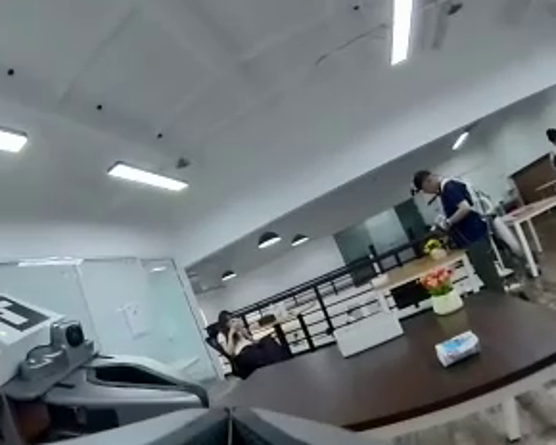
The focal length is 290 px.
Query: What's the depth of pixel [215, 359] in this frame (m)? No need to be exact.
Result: 4.6 m.
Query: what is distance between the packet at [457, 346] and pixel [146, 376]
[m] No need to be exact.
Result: 0.8 m.
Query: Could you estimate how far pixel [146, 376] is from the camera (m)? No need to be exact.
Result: 0.2 m.
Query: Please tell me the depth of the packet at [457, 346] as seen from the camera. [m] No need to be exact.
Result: 0.7 m.
